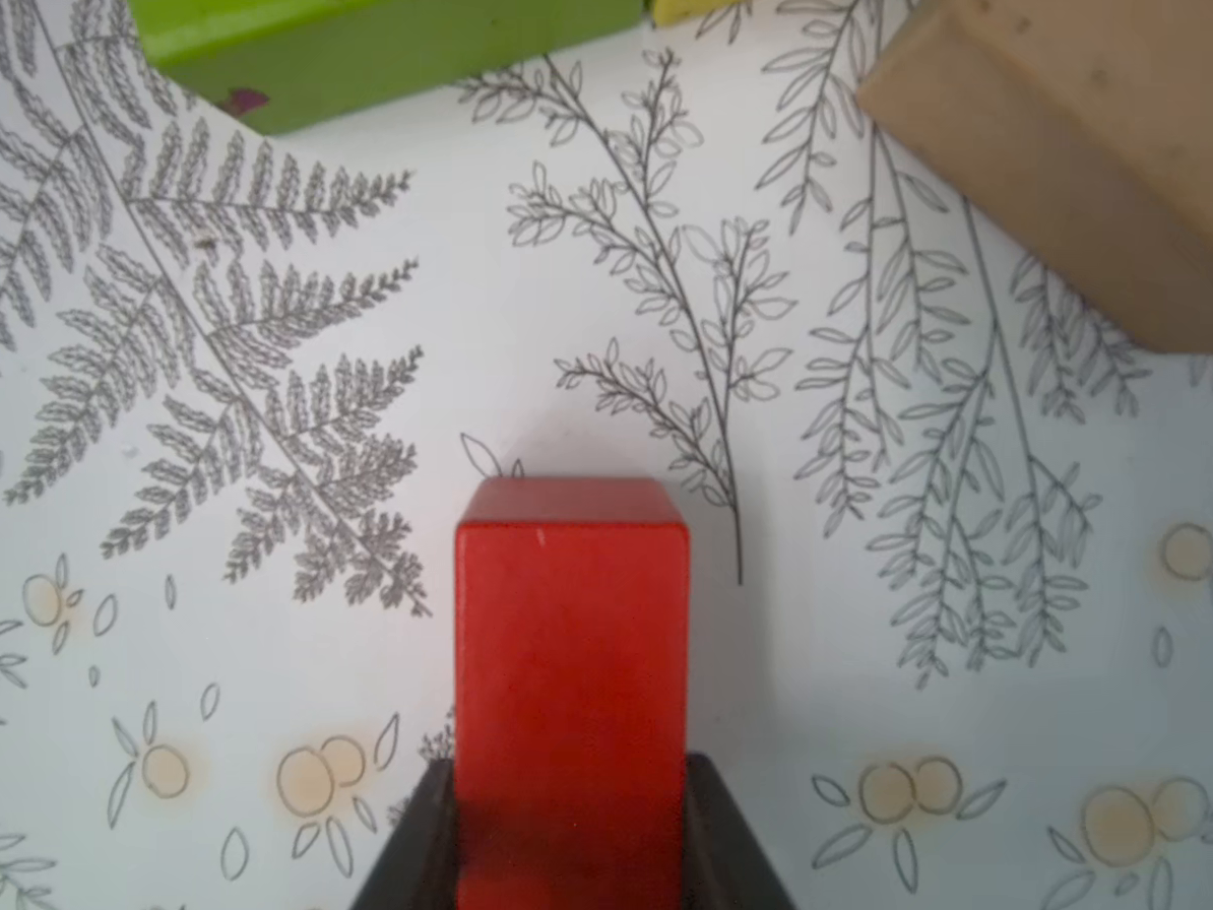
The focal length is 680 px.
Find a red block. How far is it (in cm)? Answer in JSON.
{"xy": [573, 555], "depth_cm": 8.1}
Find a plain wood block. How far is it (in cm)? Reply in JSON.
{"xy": [1190, 110], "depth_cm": 7.6}
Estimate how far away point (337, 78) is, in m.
0.094
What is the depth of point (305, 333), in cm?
11.1
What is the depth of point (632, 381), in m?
0.109
